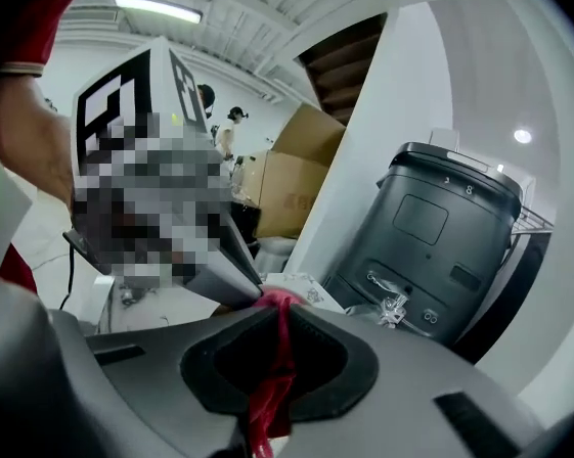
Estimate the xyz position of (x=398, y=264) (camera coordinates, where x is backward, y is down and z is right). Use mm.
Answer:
(-439, 116, 368)

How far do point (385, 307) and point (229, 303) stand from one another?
0.708ft

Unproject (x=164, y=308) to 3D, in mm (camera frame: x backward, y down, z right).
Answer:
(-218, 145, -224)

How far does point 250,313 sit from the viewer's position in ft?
0.30

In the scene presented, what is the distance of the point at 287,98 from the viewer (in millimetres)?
2468

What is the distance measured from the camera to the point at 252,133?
2.86 m

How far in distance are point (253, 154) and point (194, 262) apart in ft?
2.66

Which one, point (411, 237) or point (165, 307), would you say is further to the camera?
point (411, 237)

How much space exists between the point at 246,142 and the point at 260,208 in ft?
9.10

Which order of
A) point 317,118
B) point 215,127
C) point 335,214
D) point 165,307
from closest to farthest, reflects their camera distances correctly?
point 165,307 → point 317,118 → point 335,214 → point 215,127

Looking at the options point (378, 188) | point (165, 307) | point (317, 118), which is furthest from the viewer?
point (378, 188)

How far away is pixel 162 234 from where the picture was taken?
0.07 meters

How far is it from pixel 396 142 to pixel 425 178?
561mm

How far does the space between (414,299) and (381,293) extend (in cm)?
11.4

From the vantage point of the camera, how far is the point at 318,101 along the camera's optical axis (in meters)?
1.92

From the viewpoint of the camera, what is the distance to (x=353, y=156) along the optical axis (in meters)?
0.64

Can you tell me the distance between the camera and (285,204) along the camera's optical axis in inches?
33.22

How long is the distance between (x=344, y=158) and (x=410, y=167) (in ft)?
0.98

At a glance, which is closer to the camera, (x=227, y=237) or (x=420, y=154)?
(x=227, y=237)

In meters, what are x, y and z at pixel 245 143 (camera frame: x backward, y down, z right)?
(-2.886, -1.770, -0.862)

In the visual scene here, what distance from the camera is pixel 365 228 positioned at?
57.3 centimetres

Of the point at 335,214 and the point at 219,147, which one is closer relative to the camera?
the point at 335,214

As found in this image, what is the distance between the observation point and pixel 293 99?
2.44 m
